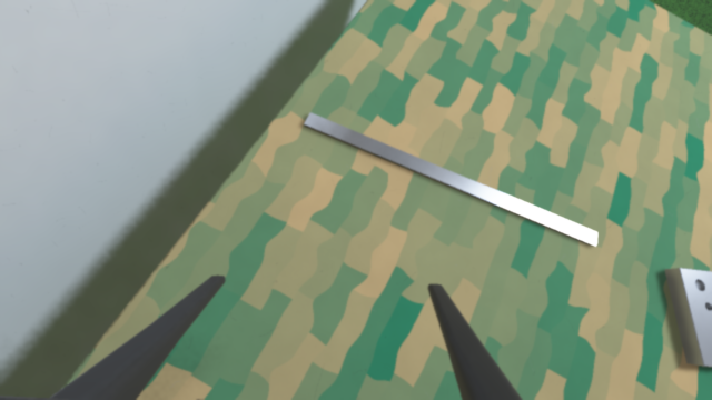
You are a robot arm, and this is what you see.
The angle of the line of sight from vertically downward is 21 deg.
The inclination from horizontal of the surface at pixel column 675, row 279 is 89 deg.
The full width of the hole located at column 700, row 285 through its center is 1.0 cm.
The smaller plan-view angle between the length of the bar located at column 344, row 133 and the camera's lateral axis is 20 deg.
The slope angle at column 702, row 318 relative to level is 0 deg.
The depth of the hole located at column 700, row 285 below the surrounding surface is 0.3 cm.
